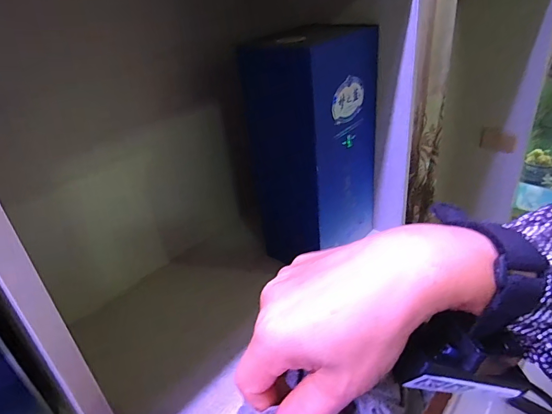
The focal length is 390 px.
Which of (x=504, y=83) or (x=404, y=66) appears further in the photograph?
(x=504, y=83)

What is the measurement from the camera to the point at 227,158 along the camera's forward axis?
70.5 cm

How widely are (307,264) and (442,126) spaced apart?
57.75 inches

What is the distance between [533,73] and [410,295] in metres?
1.315

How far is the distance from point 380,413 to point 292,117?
38.9cm

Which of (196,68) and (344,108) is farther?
(196,68)

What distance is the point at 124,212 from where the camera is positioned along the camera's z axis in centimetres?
58.9

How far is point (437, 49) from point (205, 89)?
1.074 metres

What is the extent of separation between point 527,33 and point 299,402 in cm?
137.6

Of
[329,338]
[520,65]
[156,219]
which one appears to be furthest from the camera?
[520,65]

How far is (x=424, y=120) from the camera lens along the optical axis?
151.8 cm

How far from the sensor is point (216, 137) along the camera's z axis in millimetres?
674

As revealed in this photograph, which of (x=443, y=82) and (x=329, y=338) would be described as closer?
(x=329, y=338)

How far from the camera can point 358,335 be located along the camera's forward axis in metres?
0.181

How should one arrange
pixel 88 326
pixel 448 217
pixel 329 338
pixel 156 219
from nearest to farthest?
pixel 329 338, pixel 448 217, pixel 88 326, pixel 156 219

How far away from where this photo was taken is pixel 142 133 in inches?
22.96

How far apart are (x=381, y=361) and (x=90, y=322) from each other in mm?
499

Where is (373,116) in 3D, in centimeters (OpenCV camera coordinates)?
(14.7, -13.7, 58.9)

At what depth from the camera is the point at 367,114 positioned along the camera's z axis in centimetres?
57.0

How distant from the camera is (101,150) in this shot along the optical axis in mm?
548

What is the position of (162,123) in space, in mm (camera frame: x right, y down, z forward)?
(-175, -129, 599)

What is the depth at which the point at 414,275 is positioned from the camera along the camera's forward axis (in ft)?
0.590

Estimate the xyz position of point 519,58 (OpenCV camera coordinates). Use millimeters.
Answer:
(761, -464, 1215)
